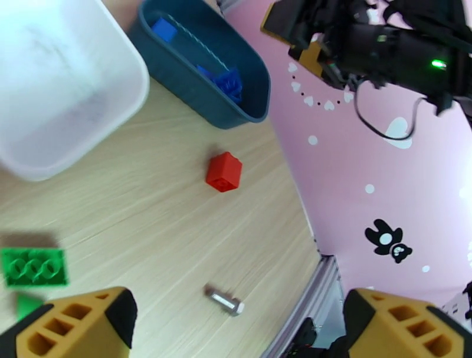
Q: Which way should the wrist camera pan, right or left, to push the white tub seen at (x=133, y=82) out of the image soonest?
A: right
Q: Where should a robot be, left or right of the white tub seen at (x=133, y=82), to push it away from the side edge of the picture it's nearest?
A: left
